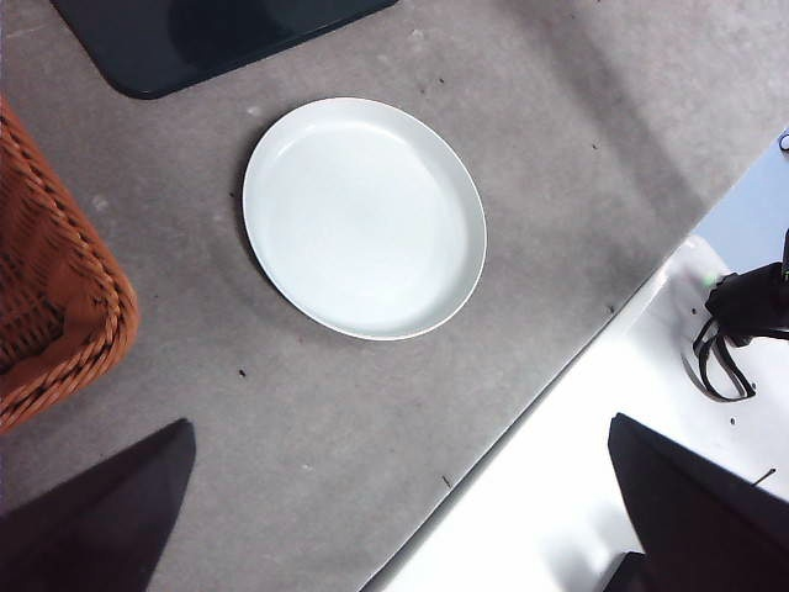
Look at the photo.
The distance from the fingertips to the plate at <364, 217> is 0.313 metres.
